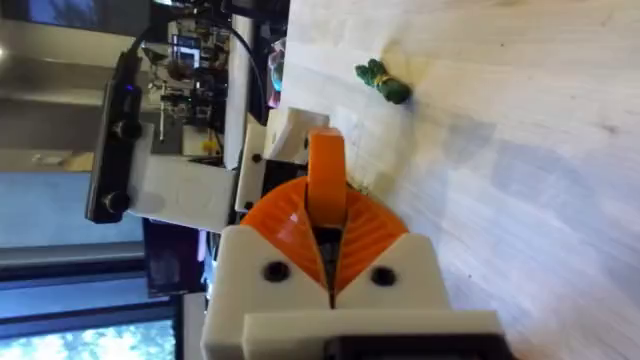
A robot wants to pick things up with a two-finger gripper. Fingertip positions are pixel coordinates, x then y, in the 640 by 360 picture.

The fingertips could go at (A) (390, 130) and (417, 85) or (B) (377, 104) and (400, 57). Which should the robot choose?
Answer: B

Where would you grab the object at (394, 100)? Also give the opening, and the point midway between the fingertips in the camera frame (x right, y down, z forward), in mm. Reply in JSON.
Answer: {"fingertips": [[381, 98], [392, 63]], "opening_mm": 44, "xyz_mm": [77, -115, 448]}

